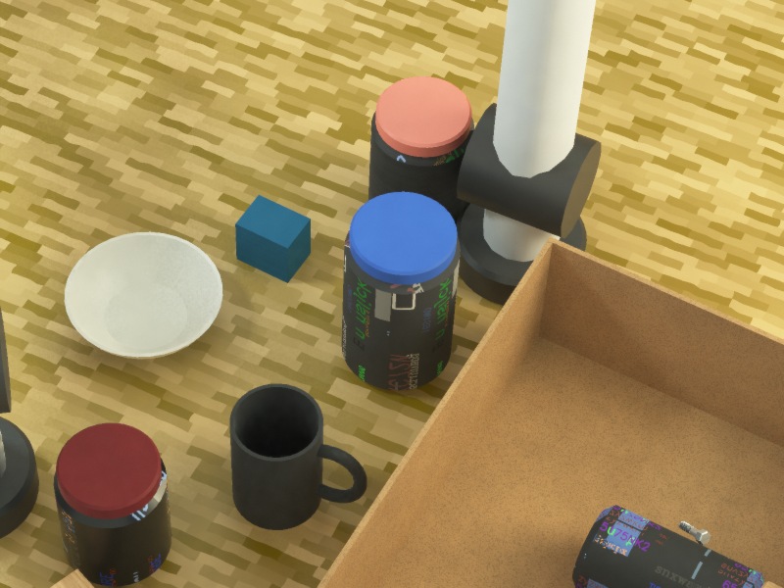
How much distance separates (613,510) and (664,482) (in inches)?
4.07

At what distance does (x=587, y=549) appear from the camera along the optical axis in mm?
1547

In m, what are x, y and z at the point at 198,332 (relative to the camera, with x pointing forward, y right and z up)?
(1.699, -0.149, -0.030)

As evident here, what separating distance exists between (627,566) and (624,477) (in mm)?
130

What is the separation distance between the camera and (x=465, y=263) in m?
1.75

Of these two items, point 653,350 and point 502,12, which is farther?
point 502,12

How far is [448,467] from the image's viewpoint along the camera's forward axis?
163.9cm

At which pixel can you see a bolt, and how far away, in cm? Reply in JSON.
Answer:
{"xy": [698, 534], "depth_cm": 156.4}

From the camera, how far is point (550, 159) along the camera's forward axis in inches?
64.75

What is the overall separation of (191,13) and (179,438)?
449 millimetres

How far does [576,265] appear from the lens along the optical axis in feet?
5.40

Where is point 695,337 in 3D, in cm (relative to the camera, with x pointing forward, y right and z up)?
(163.7, 22.5, -3.2)

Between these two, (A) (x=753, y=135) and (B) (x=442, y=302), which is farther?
(A) (x=753, y=135)

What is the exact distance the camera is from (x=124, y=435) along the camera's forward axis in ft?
5.06

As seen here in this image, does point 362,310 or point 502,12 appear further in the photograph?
point 502,12

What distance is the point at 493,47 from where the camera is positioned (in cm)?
192.8

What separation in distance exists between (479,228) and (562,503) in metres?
0.24

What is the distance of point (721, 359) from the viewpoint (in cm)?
163.9
